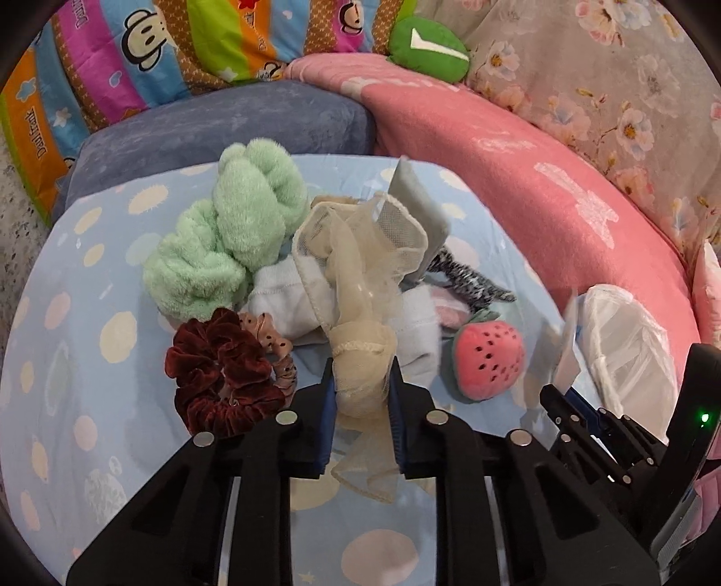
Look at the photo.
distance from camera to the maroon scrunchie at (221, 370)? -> About 5.6 inches from the camera.
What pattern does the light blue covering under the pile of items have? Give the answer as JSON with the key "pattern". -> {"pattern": "pale polka dots"}
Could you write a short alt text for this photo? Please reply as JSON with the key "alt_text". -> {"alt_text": "A black gripper holds a sheer cream fabric item above a pile of soft items on a light blue surface."}
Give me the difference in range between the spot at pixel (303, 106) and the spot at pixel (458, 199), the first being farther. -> The gap is 6.7 inches.
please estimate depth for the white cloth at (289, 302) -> Looks like 6.6 inches.
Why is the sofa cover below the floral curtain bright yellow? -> The cover below the floral fabric is actually pink, not yellow.
